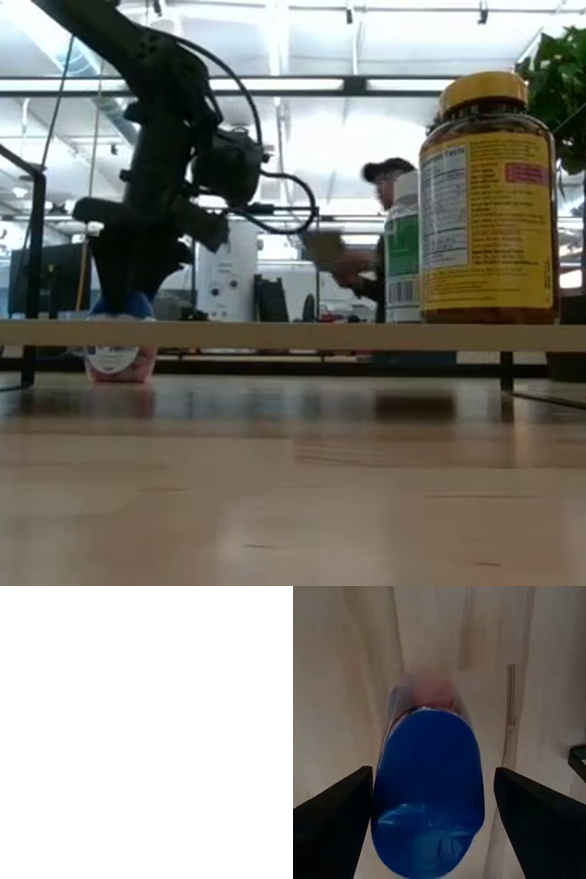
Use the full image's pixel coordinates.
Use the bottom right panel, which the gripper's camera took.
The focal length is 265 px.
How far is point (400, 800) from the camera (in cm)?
8.5
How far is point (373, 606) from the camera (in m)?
0.132
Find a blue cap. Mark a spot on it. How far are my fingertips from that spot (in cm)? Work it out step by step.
Where the fingertips would meet: at (439, 781), depth ≈ 11.0 cm
Blue cap: at (429, 798), depth ≈ 8.4 cm
Ahead = object depth − fingertip depth = 8.4 − 11.0 = -2.6 cm
Right of the fingertips ≈ -0.5 cm
Down from the fingertips ≈ 0.1 cm
Straight-line distance = √(ahead² + right² + down²) = √((-2.6)² + (-0.5)² + 0.1²) = 2.6 cm
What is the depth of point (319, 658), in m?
0.144
